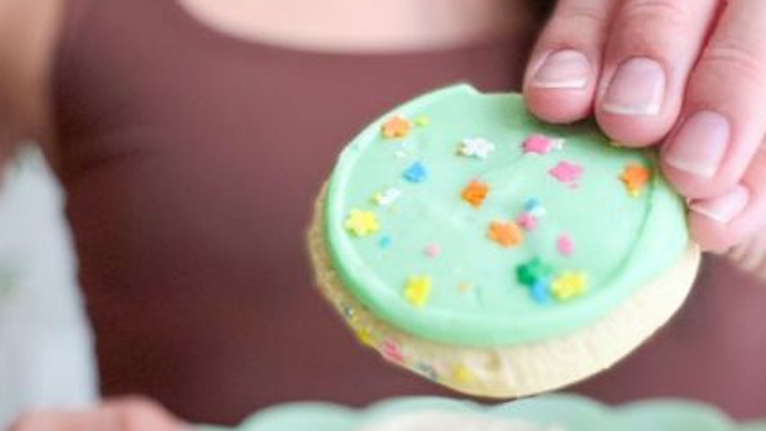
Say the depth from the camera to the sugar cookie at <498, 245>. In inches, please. 17.7 inches.
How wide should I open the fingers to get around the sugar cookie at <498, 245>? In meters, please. 0.072 meters.
